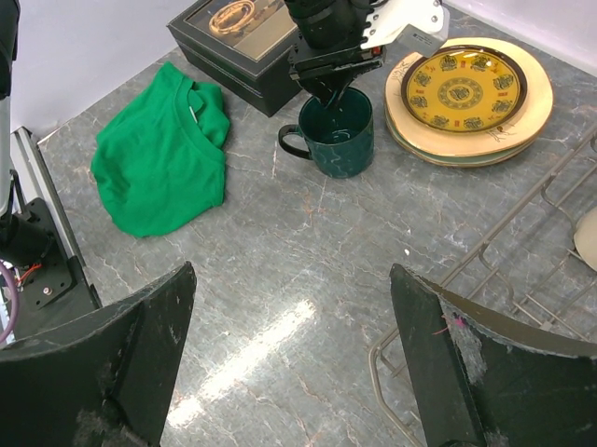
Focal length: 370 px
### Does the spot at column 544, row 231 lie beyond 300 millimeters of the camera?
Yes.

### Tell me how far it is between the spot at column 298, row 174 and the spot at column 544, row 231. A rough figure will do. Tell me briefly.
Estimated: 304 millimeters.

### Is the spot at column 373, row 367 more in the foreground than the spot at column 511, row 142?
Yes.

